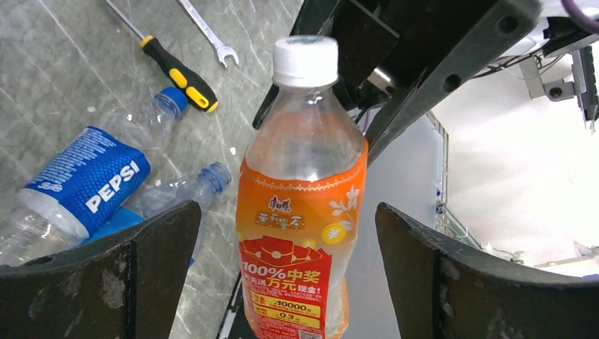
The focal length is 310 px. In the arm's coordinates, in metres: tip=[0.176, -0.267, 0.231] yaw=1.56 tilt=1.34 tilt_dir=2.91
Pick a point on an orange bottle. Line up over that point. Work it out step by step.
Orange bottle: at (302, 180)
Spot straight below the gripper: (286, 207)
Gap right in the image ≈ -0.012 m (measured parallel to the ground, though from here the point appears right of the landing spot)
Gap up in the image ≈ 0.005 m
Image right, in the arm's axes = (cos(yaw), sin(yaw)) = (cos(1.56), sin(1.56)) = (0.011, 1.000)
Image up, in the arm's axes = (-sin(yaw), cos(yaw)) = (-1.000, 0.011)
Move = gap right × image right + gap up × image up = -0.012 × (0.011, 1.000) + 0.005 × (-1.000, 0.011) = (-0.005, -0.012) m
Target = tip + move = (0.176, -0.267) + (-0.005, -0.012) = (0.171, -0.279) m
Distance to move = √((-0.005)² + (-0.012)²) = 0.013 m
Lined up before the move (within 0.02 m)? 0.013 < 0.02, so yes
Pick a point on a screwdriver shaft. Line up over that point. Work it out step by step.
Screwdriver shaft: at (142, 37)
Spot straight below the gripper: (286, 207)
Gap right in the image ≈ -0.048 m
Gap up in the image ≈ 0.223 m
Image right, in the arm's axes = (cos(yaw), sin(yaw)) = (cos(1.56), sin(1.56)) = (0.011, 1.000)
Image up, in the arm's axes = (-sin(yaw), cos(yaw)) = (-1.000, 0.011)
Move = gap right × image right + gap up × image up = -0.048 × (0.011, 1.000) + 0.223 × (-1.000, 0.011) = (-0.224, -0.046) m
Target = tip + move = (0.176, -0.267) + (-0.224, -0.046) = (-0.048, -0.313) m
Distance to move = √((-0.224)² + (-0.046)²) = 0.229 m
Lined up before the move (within 0.02 m)? 0.229 ≥ 0.02, so no
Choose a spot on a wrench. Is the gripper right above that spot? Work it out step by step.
Wrench: at (223, 51)
Spot straight below the gripper: (286, 207)
Gap right in the image ≈ 0.049 m (measured parallel to the ground, though from here the point appears left of the landing spot)
Gap up in the image ≈ 0.264 m
Image right, in the arm's axes = (cos(yaw), sin(yaw)) = (cos(1.56), sin(1.56)) = (0.011, 1.000)
Image up, in the arm's axes = (-sin(yaw), cos(yaw)) = (-1.000, 0.011)
Move = gap right × image right + gap up × image up = 0.049 × (0.011, 1.000) + 0.264 × (-1.000, 0.011) = (-0.263, 0.052) m
Target = tip + move = (0.176, -0.267) + (-0.263, 0.052) = (-0.087, -0.215) m
Distance to move = √((-0.263)² + 0.052²) = 0.268 m
Lined up (within 0.02 m)? 0.268 ≥ 0.02, so no
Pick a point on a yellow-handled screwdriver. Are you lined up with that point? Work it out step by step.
Yellow-handled screwdriver: at (186, 79)
Spot straight below the gripper: (286, 207)
Gap right in the image ≈ 0.001 m
Gap up in the image ≈ 0.181 m
Image right, in the arm's axes = (cos(yaw), sin(yaw)) = (cos(1.56), sin(1.56)) = (0.011, 1.000)
Image up, in the arm's axes = (-sin(yaw), cos(yaw)) = (-1.000, 0.011)
Move = gap right × image right + gap up × image up = 0.001 × (0.011, 1.000) + 0.181 × (-1.000, 0.011) = (-0.181, 0.003) m
Target = tip + move = (0.176, -0.267) + (-0.181, 0.003) = (-0.005, -0.264) m
Distance to move = √((-0.181)² + 0.003²) = 0.181 m
Lined up (within 0.02 m)? 0.181 ≥ 0.02, so no
